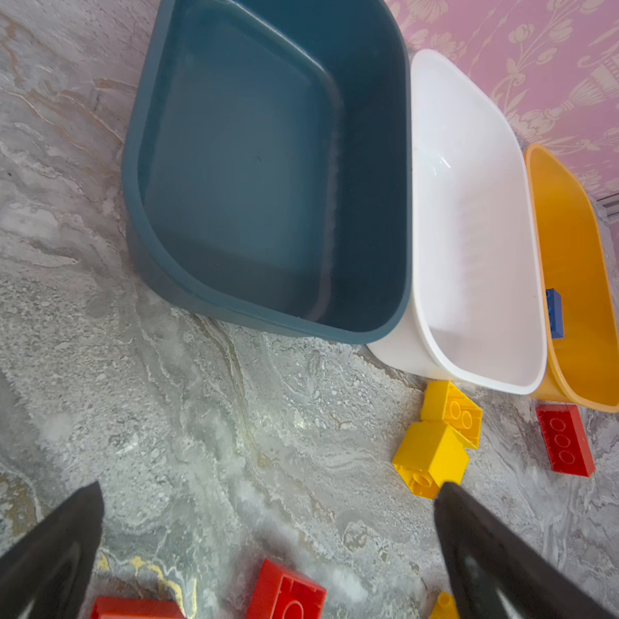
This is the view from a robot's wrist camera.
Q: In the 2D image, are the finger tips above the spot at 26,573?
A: Yes
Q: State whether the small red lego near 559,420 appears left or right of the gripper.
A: Right
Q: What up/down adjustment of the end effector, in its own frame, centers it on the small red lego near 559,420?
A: Down 18.0 centimeters
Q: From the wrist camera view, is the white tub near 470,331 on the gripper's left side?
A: No
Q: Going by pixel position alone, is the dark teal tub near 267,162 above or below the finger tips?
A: Above
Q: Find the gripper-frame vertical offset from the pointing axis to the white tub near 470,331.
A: Down 8.0 centimeters
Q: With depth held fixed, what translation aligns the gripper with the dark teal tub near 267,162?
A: Right 0.2 centimeters, up 6.1 centimeters
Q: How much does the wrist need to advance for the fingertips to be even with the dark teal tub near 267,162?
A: 20.2 centimeters
